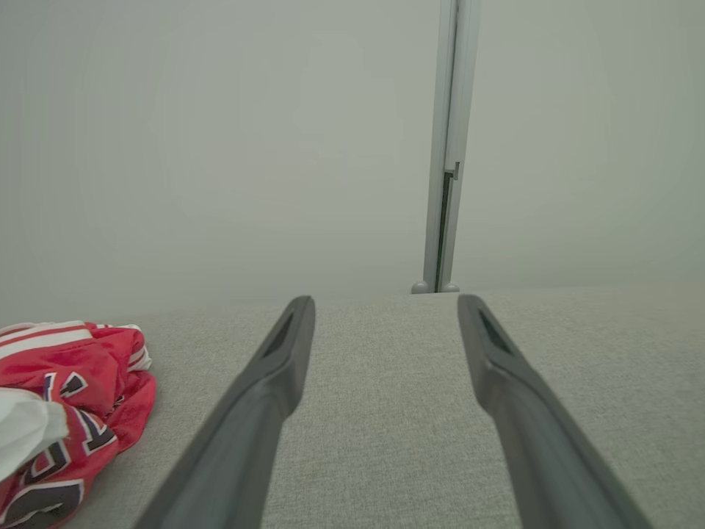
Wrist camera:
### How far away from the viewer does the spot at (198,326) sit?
Maybe 422 mm.

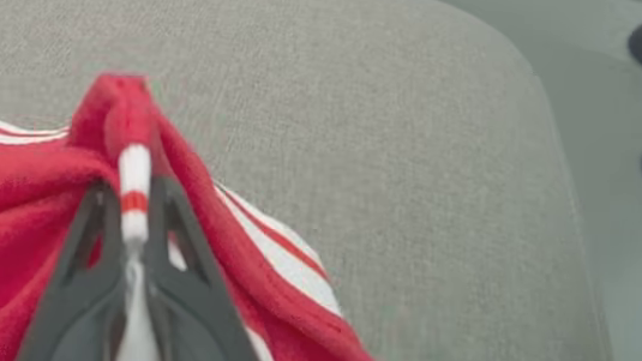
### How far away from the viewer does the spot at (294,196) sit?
Maybe 297 mm.

